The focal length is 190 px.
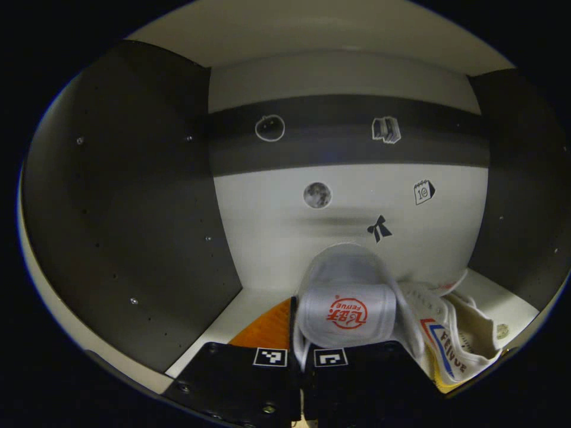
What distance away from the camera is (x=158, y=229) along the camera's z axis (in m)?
0.173

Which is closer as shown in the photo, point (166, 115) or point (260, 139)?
point (166, 115)

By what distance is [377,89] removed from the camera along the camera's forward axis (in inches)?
7.51

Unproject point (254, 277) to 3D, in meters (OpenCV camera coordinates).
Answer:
(-0.060, 0.134, 0.333)

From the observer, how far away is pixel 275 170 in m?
0.260

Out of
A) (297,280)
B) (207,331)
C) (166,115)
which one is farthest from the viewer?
(297,280)

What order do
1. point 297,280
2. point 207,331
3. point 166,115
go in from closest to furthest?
point 166,115, point 207,331, point 297,280

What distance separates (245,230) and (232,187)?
81 millimetres

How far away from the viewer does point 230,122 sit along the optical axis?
246 mm

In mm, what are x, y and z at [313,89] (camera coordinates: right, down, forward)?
(33, -197, 209)

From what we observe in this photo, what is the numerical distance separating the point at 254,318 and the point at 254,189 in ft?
0.726

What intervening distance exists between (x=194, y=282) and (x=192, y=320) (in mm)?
61

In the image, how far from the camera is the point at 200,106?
228 millimetres

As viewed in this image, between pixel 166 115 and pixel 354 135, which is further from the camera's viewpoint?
pixel 354 135

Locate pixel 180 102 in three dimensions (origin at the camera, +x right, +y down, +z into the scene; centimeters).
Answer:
(-14.5, -16.6, 18.2)

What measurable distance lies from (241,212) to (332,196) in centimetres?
13.9

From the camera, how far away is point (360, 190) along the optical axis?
24.8 cm

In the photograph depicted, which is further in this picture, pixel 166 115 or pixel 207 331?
pixel 207 331

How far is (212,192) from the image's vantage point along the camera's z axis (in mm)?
282

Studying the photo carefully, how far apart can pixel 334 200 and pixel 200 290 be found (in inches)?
9.40

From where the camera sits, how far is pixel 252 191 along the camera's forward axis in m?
0.276

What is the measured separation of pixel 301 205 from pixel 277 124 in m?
0.137

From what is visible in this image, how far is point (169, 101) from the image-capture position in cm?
16.3
